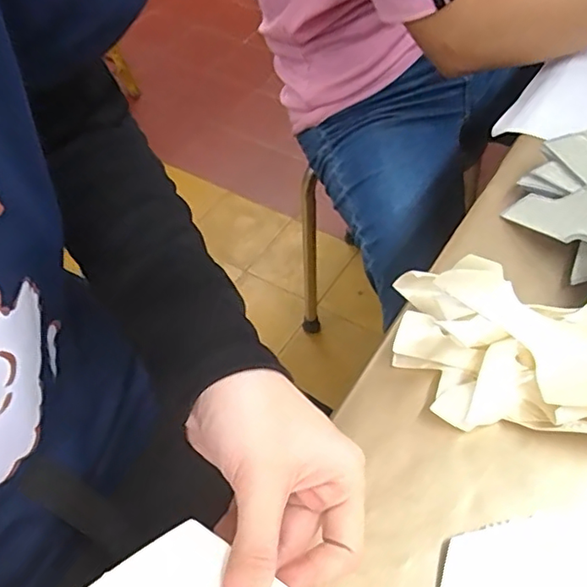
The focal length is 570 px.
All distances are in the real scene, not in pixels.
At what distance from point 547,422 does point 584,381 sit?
3.2cm

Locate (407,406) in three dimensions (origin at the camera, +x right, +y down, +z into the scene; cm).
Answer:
(7.1, 7.0, 34.6)

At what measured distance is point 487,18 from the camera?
486mm

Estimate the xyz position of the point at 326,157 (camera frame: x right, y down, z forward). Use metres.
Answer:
(0.044, -0.171, 0.738)

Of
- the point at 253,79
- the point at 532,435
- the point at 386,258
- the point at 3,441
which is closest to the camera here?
the point at 3,441

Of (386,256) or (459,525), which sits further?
(386,256)

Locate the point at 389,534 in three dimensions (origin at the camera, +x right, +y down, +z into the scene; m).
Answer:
(0.052, 0.130, 0.300)

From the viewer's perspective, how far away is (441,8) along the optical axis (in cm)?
49.9

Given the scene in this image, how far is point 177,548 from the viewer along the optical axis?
240 mm

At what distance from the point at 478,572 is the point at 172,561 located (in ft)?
0.504

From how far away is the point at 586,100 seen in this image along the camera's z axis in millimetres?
547

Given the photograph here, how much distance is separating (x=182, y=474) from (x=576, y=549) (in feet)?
0.805

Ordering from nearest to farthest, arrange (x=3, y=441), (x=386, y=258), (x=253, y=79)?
(x=3, y=441), (x=386, y=258), (x=253, y=79)

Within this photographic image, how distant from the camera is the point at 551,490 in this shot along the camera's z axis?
0.300 m

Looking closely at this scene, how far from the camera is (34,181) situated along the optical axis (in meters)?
0.270

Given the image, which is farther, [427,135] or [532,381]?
[427,135]

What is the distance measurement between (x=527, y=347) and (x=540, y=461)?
0.066 m

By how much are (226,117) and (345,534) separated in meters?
1.679

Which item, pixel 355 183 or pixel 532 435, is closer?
pixel 532 435

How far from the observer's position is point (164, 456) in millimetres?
389

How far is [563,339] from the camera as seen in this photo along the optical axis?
312 millimetres

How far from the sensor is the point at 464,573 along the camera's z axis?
11.04 inches

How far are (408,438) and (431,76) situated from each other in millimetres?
498
